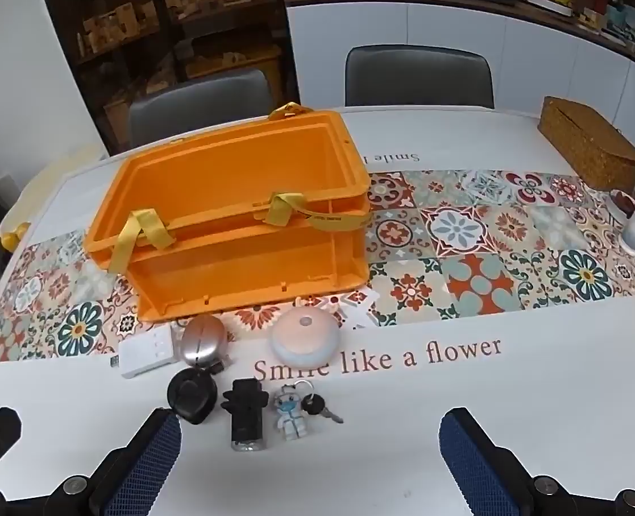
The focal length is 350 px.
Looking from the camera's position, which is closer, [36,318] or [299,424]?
[299,424]

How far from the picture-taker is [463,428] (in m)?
0.09

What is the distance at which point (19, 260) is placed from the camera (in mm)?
565

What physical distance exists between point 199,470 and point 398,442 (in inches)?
7.77

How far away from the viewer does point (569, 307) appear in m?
0.37

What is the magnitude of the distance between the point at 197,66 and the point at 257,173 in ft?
3.54

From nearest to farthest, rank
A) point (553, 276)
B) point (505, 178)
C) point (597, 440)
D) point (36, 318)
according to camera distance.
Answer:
1. point (597, 440)
2. point (553, 276)
3. point (36, 318)
4. point (505, 178)

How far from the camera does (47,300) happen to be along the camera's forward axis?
468mm

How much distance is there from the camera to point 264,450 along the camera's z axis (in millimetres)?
295

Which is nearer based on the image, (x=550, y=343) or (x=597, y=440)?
(x=597, y=440)

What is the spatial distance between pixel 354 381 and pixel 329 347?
0.04 m

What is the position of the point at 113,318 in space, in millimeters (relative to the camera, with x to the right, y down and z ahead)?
(-283, 75, 424)

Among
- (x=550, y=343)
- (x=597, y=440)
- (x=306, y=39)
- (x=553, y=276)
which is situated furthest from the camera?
(x=306, y=39)

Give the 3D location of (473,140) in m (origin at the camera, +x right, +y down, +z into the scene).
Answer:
(0.322, -0.256, 0.655)

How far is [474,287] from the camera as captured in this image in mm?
405

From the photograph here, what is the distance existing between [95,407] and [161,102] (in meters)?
0.72

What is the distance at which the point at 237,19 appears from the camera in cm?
142.4

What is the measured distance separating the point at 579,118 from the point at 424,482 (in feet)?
2.52

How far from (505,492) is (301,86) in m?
1.28

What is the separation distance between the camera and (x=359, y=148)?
0.64m

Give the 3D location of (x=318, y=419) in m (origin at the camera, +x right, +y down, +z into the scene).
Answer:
(0.002, 0.155, 0.314)

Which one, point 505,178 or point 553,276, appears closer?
point 553,276

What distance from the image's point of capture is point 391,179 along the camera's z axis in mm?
564
